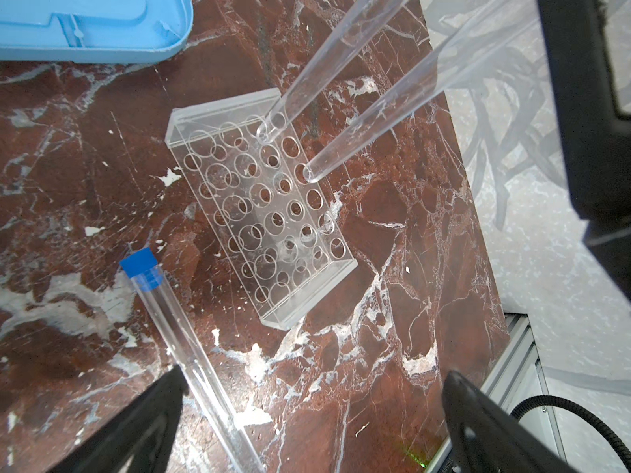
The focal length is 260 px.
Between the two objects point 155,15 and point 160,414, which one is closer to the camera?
point 160,414

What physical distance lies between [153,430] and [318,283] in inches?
5.07

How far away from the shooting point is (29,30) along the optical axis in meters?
0.132

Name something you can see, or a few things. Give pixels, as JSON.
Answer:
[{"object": "clear rectangular rack", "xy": [261, 212]}]

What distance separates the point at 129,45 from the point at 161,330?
16.2cm

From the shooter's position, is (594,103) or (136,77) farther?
(136,77)

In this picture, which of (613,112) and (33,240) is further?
(33,240)

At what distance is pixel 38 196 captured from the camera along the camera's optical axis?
13.1 cm

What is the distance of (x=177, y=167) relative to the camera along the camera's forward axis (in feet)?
0.561

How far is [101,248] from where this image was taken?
0.471ft

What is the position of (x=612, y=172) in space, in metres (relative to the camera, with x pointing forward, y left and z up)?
(0.067, -0.073, 0.015)

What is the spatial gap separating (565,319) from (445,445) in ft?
1.005

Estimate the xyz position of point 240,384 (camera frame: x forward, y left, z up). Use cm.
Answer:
(17.7, 5.0, -9.2)

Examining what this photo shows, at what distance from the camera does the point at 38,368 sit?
0.406 ft

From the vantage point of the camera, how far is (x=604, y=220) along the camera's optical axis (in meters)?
0.068

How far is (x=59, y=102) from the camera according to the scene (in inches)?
5.54

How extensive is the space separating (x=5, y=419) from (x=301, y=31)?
1.037ft

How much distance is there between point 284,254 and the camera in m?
0.205
